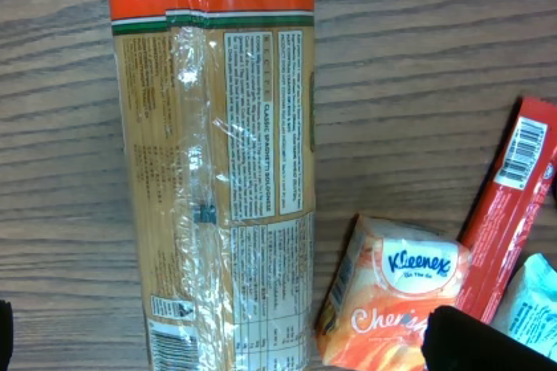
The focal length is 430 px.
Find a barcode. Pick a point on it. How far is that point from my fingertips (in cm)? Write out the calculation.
Where the fingertips would meet: pixel (220, 327), depth ≈ 9.5 cm
Barcode: pixel (531, 130), depth ≈ 19.8 cm
Forward = object depth - fingertip depth = 19.8 - 9.5 = 10.3 cm
Right of the fingertips ≈ 14.4 cm
Down from the fingertips ≈ -5.3 cm
Total distance = √(forward² + right² + down²) = √(10.3² + 14.4² + (-5.3)²) = 18.5 cm
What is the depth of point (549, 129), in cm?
19.9
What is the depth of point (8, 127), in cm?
20.3
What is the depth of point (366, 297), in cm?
19.8
